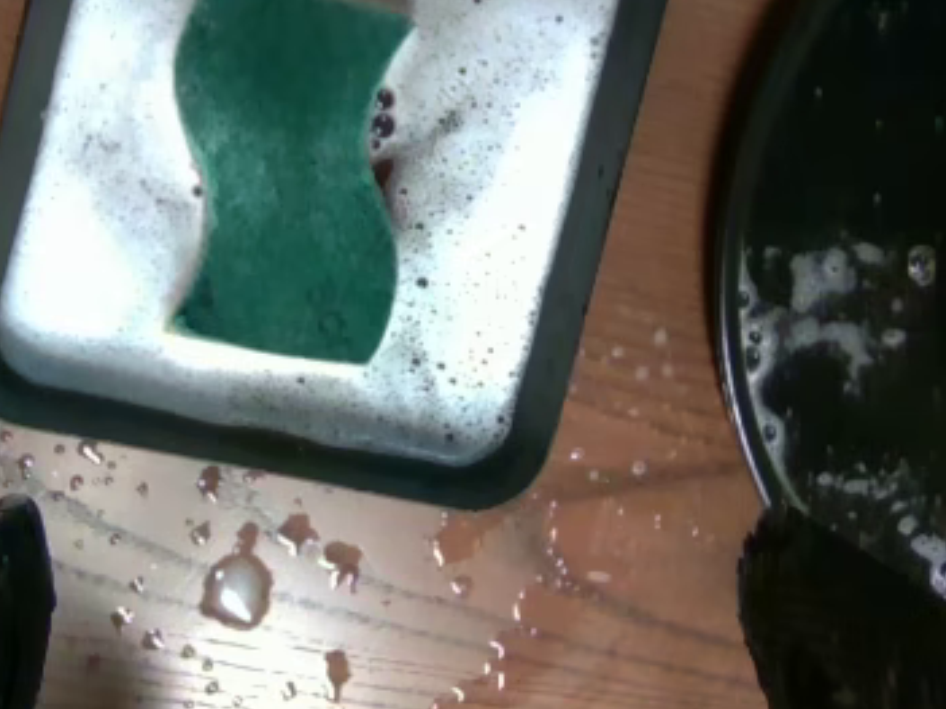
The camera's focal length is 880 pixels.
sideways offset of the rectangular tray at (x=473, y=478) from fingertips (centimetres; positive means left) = -2.6
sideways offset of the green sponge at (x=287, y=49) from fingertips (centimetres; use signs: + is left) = 3.4
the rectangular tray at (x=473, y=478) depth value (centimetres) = 29.5
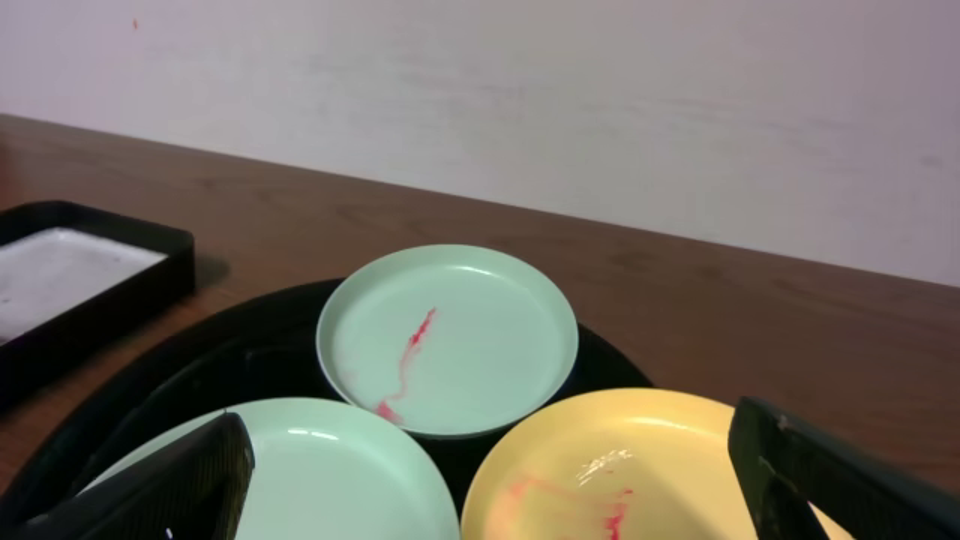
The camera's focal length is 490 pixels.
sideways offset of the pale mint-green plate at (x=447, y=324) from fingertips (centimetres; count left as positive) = 2.3
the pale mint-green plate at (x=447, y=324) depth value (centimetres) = 36.8
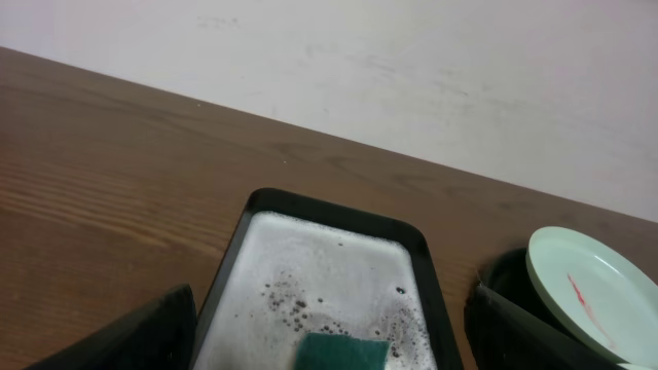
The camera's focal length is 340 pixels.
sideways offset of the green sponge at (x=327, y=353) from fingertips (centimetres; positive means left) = 0.2
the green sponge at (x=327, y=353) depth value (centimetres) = 22.5
